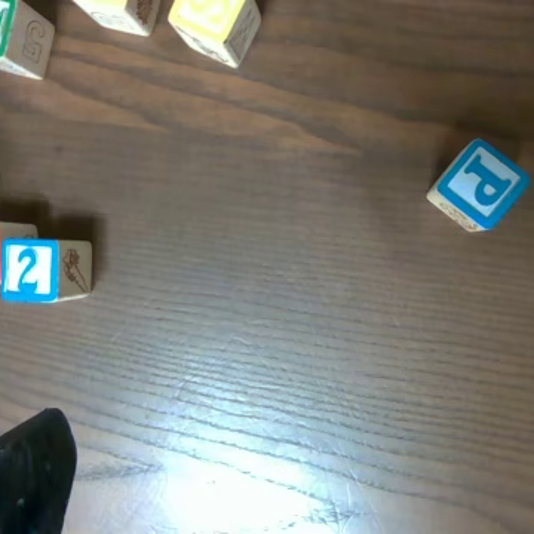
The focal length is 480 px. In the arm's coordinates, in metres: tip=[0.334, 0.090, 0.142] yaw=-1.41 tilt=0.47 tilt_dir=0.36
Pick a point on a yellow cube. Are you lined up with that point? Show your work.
Yellow cube: at (215, 24)
Going straight down, the gripper lands at: (335, 343)
Offset right in the image ≈ -0.054 m
Offset up in the image ≈ 0.149 m
Image right, in the arm's axes = (cos(yaw), sin(yaw)) = (cos(-1.41), sin(-1.41)) = (0.160, -0.987)
Image up, in the arm's axes = (-sin(yaw), cos(yaw)) = (0.987, 0.160)
Move = offset right × image right + offset up × image up = -0.054 × (0.160, -0.987) + 0.149 × (0.987, 0.160) = (0.138, 0.077) m
Goal = tip + move = (0.334, 0.090) + (0.138, 0.077) = (0.472, 0.167) m
Distance to move = √(0.138² + 0.077²) = 0.158 m
Lined up (within 0.02 m)? 0.158 ≥ 0.02, so no
